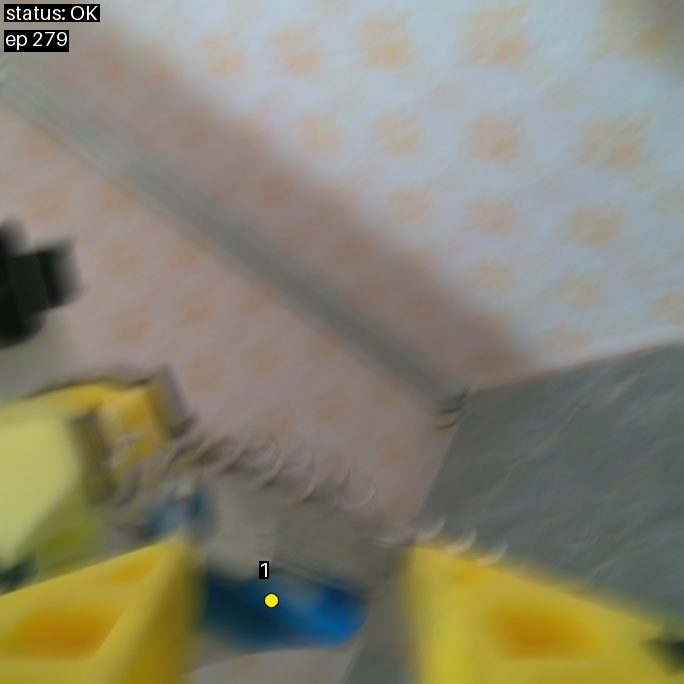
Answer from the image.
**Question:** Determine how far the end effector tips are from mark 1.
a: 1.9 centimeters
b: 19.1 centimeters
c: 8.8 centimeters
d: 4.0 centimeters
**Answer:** d

